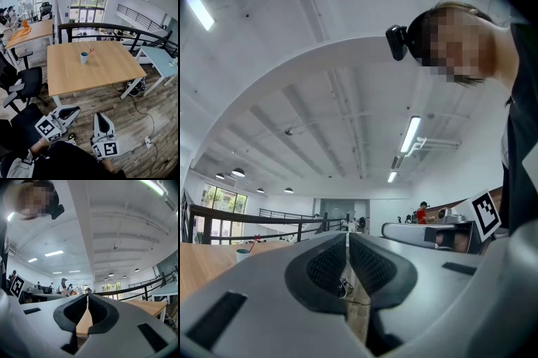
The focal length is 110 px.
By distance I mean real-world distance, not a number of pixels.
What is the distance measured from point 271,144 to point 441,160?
23.152 ft

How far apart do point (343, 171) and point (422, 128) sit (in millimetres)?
4648

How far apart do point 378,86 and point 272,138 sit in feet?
13.64

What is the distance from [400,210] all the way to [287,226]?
25.081 feet

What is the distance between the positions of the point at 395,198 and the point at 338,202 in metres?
3.63

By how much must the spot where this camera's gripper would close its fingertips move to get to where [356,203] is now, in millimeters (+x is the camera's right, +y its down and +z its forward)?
(-149, 1557, 6832)

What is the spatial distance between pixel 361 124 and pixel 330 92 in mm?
1194

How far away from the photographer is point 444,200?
3479mm

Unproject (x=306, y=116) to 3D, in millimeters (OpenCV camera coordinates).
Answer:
(-1501, -1820, 2598)

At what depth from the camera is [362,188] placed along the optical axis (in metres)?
6.41

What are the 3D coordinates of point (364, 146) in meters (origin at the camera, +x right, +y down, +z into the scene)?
(0.206, -1.219, 3.878)

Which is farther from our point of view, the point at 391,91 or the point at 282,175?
the point at 282,175

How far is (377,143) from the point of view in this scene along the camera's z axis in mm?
3715

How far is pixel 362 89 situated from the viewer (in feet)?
6.26

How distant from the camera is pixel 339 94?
1.89 metres

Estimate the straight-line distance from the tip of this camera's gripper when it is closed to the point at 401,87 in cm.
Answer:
279.7

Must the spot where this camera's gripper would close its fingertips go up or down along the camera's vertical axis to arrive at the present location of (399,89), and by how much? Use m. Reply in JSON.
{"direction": "up", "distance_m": 2.003}

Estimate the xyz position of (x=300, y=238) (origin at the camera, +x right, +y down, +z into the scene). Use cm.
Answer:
(-104.8, 108.9, 160.9)

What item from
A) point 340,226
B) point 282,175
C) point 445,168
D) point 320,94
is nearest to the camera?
point 320,94

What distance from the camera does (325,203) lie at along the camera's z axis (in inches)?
267.42

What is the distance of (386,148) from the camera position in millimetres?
3950

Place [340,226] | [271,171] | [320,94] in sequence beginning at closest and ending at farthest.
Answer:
[320,94] → [340,226] → [271,171]

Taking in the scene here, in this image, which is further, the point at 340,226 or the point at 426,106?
the point at 340,226

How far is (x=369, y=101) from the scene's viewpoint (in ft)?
7.18

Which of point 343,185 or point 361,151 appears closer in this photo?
point 361,151

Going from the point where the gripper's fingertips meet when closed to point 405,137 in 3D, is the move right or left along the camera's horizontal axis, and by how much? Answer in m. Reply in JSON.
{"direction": "right", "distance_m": 1.156}

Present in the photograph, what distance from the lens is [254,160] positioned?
4249mm
